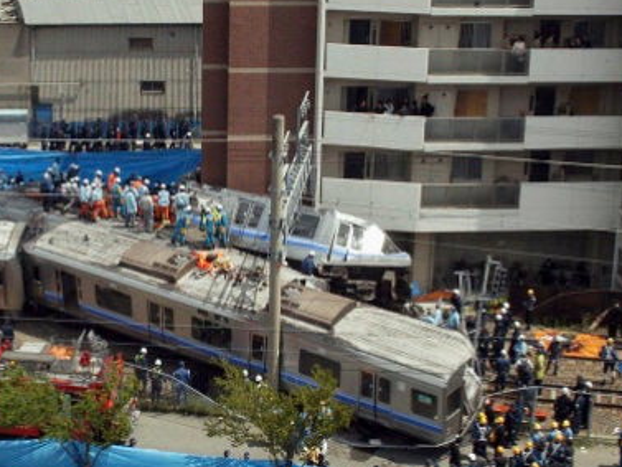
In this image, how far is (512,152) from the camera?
133ft

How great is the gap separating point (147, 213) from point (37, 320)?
15.2 feet

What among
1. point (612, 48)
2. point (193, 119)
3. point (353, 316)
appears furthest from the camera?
point (193, 119)

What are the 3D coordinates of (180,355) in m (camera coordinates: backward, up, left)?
(-35.32, -3.45, 3.68)

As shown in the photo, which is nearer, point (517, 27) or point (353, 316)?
point (353, 316)

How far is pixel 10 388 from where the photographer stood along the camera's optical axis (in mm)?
28052

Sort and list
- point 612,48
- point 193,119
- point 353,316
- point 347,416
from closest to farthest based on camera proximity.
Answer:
point 347,416, point 353,316, point 612,48, point 193,119

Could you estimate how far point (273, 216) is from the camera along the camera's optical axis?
27338mm

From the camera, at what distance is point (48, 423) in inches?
1101

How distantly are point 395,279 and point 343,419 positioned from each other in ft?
34.8

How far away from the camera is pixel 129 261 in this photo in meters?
35.2

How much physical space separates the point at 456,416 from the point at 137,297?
9.59 meters

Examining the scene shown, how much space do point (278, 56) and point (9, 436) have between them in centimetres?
1504

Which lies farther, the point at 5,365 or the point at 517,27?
the point at 517,27

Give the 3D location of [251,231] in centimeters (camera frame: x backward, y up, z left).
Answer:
(-3755, 5, 178)

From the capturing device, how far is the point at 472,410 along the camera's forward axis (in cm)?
3166

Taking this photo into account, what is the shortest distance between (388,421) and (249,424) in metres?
3.90

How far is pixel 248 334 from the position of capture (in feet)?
108

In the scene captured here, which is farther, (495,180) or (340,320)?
(495,180)

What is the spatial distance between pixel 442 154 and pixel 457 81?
2.45 meters

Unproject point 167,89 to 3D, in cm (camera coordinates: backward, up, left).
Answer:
(-5335, 615, 614)

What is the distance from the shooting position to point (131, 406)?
3125 cm

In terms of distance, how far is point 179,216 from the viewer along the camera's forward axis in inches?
1434
